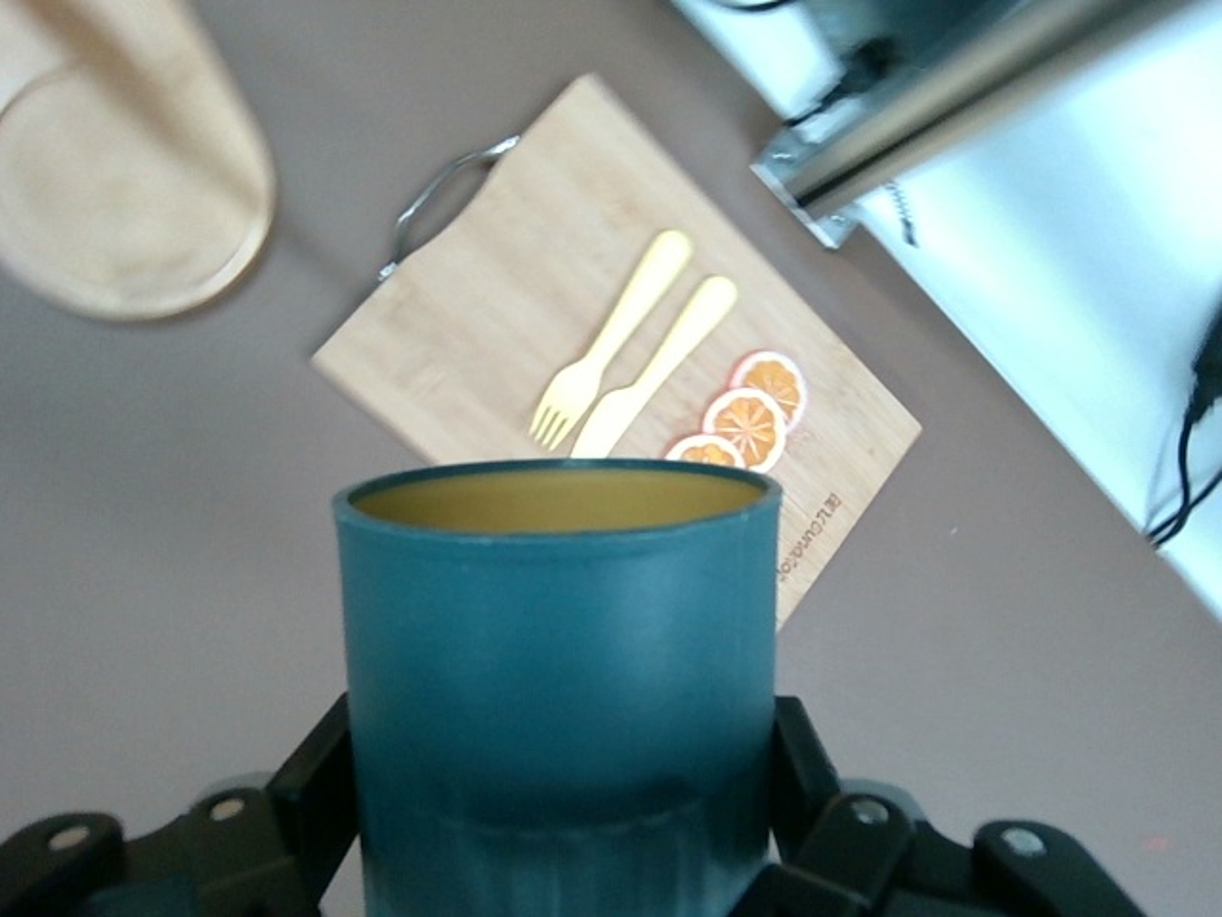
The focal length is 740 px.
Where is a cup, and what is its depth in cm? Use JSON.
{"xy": [562, 644], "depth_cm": 9.8}
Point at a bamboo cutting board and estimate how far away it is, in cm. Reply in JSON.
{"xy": [451, 352], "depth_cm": 42.3}
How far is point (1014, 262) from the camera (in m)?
0.580
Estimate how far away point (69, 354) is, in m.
0.378
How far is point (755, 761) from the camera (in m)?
0.123
